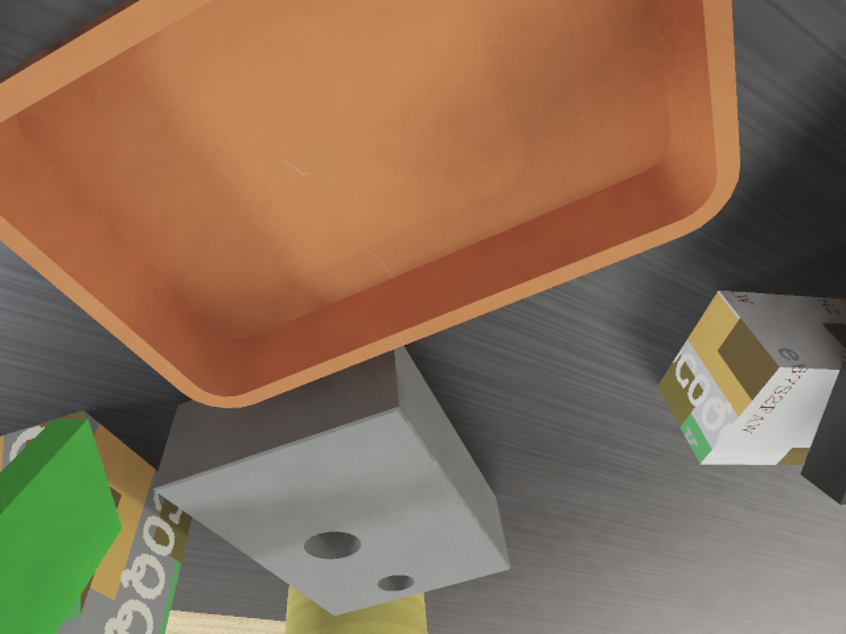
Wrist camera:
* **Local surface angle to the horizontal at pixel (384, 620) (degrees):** 90
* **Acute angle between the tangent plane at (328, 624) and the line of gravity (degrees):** 0
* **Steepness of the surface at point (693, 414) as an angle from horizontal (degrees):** 90
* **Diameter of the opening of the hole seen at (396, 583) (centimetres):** 1.0
